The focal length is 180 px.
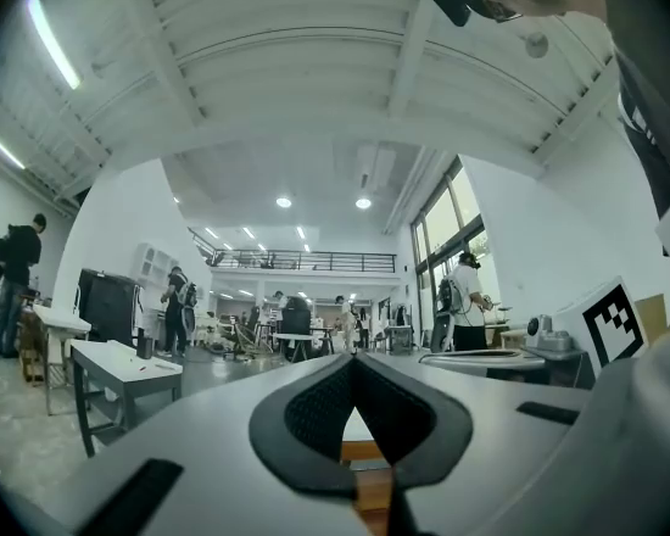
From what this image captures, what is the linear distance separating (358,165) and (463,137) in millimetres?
3950

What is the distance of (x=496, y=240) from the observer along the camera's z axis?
83.08 inches

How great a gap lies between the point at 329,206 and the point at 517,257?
6106mm

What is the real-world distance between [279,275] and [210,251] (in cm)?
330.2

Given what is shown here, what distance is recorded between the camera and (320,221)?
7409 mm

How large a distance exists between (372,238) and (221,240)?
22.189 ft

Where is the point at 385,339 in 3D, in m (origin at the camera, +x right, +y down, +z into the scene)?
(1.534, 2.206, 5.282)

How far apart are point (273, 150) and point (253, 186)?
1.838 metres

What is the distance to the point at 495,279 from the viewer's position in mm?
2450

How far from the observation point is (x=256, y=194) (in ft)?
21.114

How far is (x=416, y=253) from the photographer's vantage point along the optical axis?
5764 millimetres

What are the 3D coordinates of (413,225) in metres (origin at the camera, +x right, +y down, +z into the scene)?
(2.787, -1.510, 6.076)

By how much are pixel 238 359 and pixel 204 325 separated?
1.897 meters

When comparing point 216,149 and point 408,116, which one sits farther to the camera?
point 216,149

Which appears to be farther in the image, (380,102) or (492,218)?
(492,218)

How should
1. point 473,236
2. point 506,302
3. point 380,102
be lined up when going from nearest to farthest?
point 380,102 → point 506,302 → point 473,236

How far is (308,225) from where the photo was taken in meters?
7.605

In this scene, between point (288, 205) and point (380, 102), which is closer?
point (380, 102)

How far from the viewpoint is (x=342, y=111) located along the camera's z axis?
3.987ft

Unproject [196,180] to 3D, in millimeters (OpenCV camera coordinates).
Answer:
(-5235, -3233, 5675)

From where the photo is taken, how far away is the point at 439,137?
124.6 cm

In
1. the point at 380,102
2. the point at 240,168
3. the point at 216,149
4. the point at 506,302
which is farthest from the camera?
the point at 240,168

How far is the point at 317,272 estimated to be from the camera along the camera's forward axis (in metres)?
6.491
